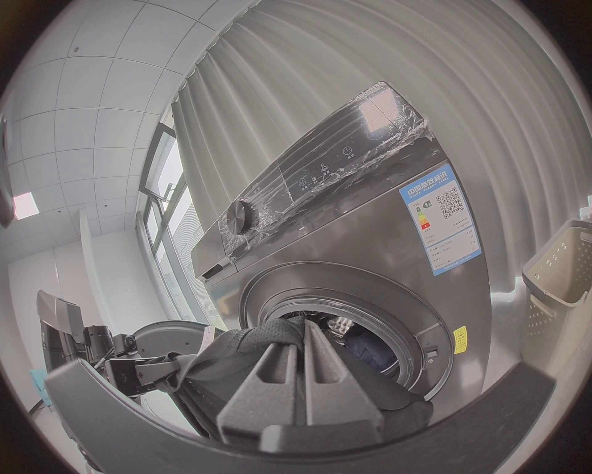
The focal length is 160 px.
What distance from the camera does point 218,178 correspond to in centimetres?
101.9

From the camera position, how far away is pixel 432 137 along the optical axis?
12.0cm

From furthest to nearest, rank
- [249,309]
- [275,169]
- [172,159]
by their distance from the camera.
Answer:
[172,159] → [249,309] → [275,169]

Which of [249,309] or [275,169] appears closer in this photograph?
[275,169]

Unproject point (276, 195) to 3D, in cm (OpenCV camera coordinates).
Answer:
(-2.9, -5.9, 22.5)

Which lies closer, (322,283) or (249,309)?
(322,283)

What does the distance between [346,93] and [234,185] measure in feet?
2.612

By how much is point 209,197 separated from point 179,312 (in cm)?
293.9

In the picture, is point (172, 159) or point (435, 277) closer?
point (435, 277)

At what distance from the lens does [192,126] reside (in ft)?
3.607

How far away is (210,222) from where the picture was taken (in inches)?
44.60

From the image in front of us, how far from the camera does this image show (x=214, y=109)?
946mm

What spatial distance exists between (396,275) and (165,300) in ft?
13.088

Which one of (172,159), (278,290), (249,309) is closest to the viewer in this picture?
(278,290)

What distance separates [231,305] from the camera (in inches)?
14.58

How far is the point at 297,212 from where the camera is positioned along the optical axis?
213mm

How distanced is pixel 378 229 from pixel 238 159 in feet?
3.212

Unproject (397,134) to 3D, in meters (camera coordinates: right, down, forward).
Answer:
(0.105, -0.106, 0.133)

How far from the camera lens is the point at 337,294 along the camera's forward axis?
0.227m

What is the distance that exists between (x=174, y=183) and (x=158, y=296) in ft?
8.073

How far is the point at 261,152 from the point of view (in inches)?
32.38

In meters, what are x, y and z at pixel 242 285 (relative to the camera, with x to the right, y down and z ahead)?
(-0.115, 0.104, 0.323)

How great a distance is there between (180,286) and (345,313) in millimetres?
2880
